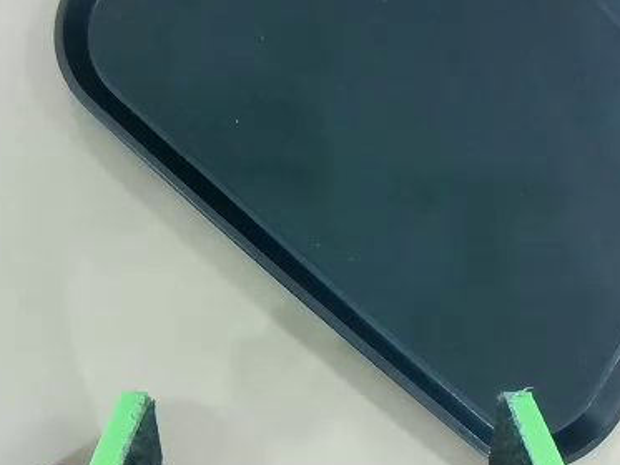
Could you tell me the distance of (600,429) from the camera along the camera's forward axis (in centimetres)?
26.6

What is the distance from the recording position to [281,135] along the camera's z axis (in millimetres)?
269

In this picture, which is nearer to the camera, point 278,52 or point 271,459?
point 271,459

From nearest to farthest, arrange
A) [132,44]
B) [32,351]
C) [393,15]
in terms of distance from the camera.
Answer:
[32,351] < [132,44] < [393,15]

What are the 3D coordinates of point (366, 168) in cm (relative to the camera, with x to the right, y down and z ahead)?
(2.6, -2.9, 27.4)

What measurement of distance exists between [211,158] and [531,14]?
19.4cm

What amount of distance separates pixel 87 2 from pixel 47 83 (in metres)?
0.04

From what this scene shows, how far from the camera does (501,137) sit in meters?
0.29

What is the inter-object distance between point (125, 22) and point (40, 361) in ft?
0.52

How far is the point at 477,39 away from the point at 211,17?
136 mm

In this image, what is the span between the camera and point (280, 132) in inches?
10.59

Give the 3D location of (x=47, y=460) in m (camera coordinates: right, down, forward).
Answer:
(-0.116, 0.099, 0.234)

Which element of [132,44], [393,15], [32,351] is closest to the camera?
[32,351]

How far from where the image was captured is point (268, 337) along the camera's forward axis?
10.19 inches

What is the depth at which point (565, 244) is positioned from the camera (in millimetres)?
288

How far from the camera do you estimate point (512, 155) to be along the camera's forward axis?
0.29m

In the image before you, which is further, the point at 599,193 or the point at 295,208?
the point at 599,193

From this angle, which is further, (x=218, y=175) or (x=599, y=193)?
(x=599, y=193)

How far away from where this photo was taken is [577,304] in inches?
11.22

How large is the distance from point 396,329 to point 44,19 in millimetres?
224

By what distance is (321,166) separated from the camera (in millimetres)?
270

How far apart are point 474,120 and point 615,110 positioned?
0.10 m

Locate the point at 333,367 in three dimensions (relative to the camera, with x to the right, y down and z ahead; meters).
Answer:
(0.010, 0.060, 0.262)
